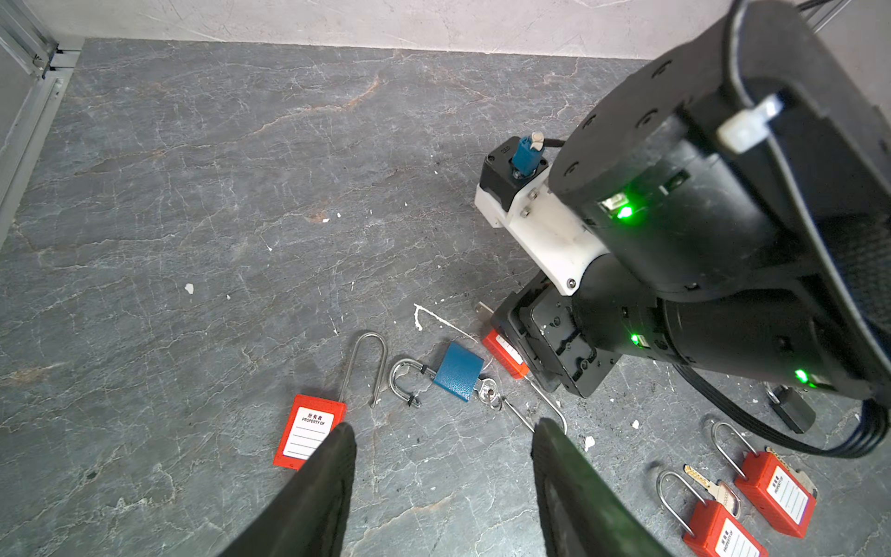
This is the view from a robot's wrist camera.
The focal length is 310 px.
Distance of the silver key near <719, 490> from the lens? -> 11.0 in
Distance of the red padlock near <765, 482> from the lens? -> 10.6 in
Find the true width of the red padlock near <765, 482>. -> 1.6 in
